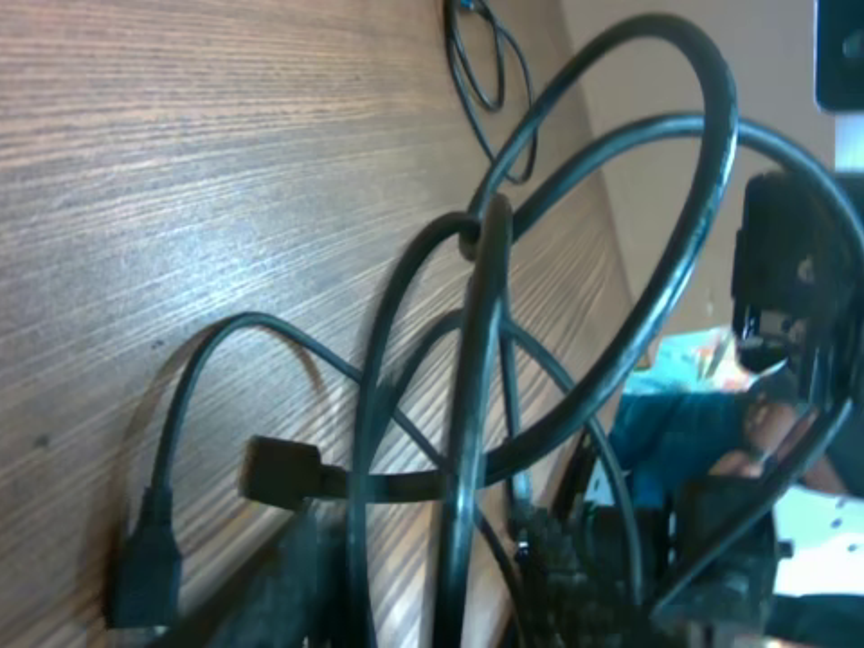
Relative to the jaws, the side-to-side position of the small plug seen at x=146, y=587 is 8.9 centimeters left.
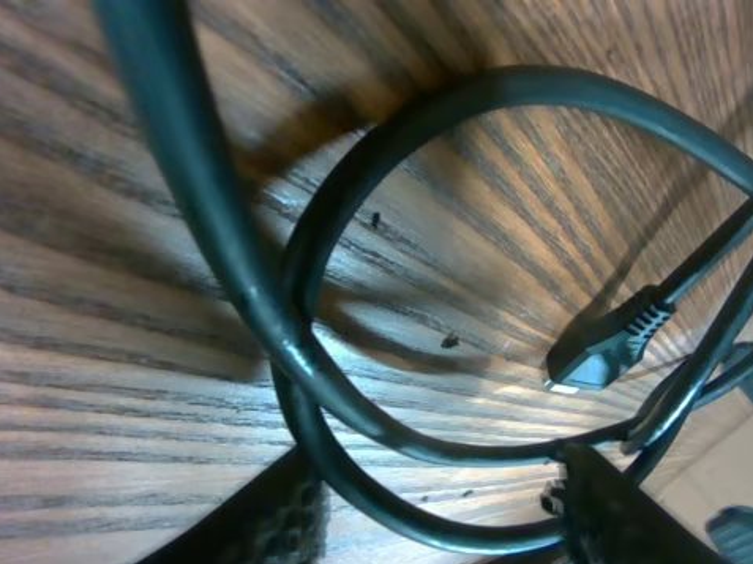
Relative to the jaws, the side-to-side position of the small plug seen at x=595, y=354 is 4.3 centimeters right.
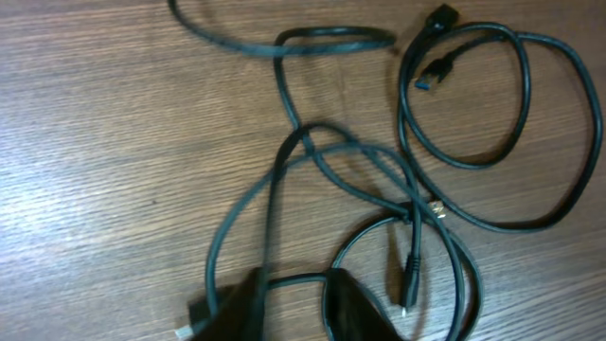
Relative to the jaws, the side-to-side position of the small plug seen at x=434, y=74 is 9.9 centimeters right.
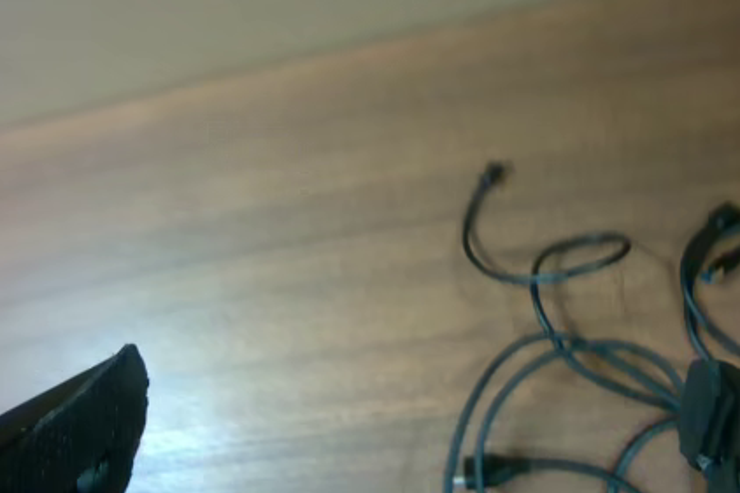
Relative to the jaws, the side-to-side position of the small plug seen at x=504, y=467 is 5.3 centimeters right.
